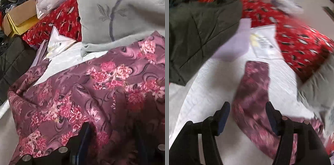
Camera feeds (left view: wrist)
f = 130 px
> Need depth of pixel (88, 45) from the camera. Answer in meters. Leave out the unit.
0.307
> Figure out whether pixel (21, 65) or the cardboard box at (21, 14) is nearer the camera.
pixel (21, 65)
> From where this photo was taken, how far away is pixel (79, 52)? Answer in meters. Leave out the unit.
0.374
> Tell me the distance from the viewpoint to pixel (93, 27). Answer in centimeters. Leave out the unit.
27.0
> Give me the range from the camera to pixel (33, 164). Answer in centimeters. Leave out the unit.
6.5
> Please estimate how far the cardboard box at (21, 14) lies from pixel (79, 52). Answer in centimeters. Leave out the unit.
66.2
